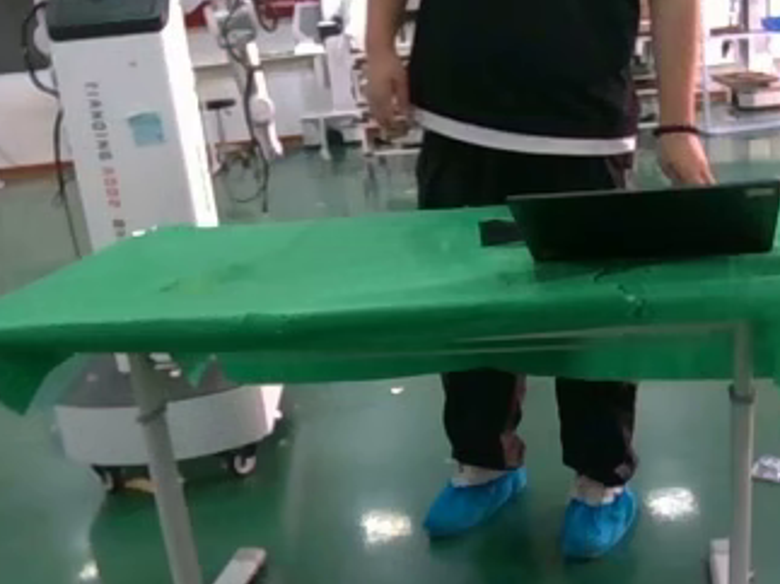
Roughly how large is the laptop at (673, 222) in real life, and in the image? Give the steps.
Real size: about 32.6 cm
Endpoints: (519, 233), (779, 216)
Size in pixels = sqrt((779 - 519)^2 + (233 - 216)^2) = 261 px
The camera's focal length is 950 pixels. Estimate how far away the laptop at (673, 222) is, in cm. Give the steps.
Depth = focal length * real size / size in pixels = 950 * 32.6 / 261 = 118.7 cm
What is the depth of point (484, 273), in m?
1.298
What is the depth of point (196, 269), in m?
1.496
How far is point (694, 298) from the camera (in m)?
1.123
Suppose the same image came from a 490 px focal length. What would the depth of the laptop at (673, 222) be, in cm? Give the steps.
Depth = focal length * real size / size in pixels = 490 * 32.6 / 261 = 61.2 cm
